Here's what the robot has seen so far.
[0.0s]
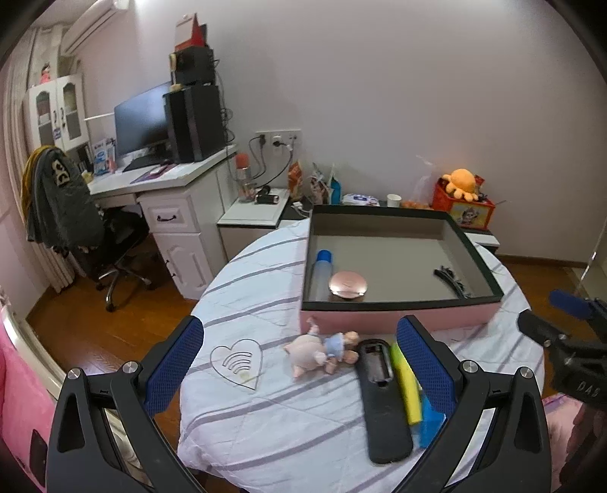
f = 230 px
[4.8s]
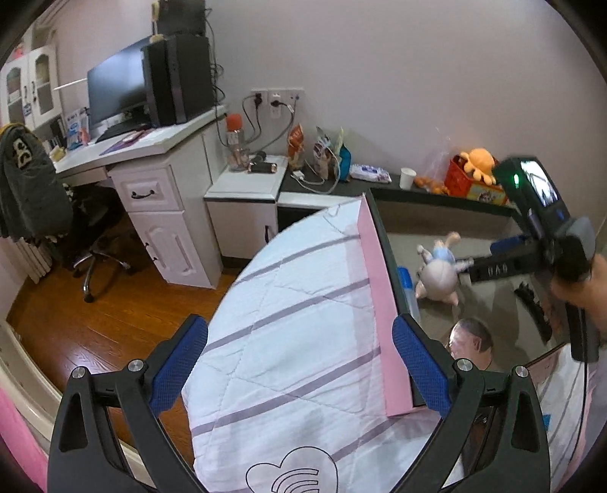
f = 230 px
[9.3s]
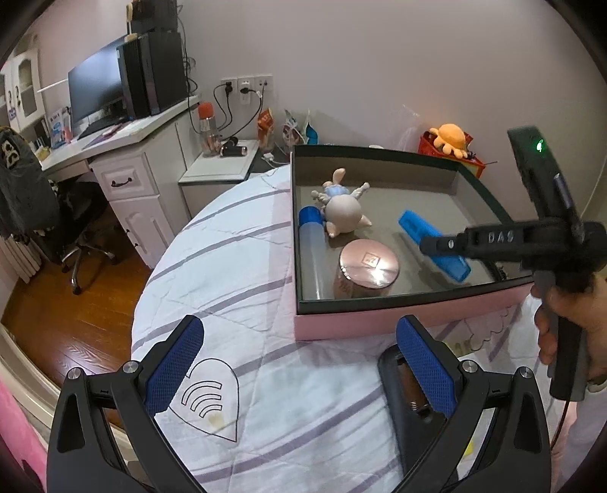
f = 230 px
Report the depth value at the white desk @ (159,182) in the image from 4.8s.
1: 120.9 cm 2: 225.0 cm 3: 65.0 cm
3
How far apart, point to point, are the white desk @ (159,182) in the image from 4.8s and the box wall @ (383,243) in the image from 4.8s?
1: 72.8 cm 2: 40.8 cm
1
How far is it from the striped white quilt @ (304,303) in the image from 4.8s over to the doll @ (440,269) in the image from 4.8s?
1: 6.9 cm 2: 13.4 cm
2
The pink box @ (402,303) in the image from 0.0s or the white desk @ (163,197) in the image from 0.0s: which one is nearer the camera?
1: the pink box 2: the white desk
1
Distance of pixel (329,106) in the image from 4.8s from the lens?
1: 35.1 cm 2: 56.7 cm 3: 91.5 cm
3
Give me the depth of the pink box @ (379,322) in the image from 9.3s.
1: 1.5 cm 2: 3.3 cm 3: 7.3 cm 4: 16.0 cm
4
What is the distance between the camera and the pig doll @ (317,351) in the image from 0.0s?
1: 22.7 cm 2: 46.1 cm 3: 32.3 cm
1
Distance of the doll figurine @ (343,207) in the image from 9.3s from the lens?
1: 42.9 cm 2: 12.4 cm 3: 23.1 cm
3
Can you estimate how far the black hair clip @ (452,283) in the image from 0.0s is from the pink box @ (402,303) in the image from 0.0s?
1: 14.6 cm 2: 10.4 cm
1
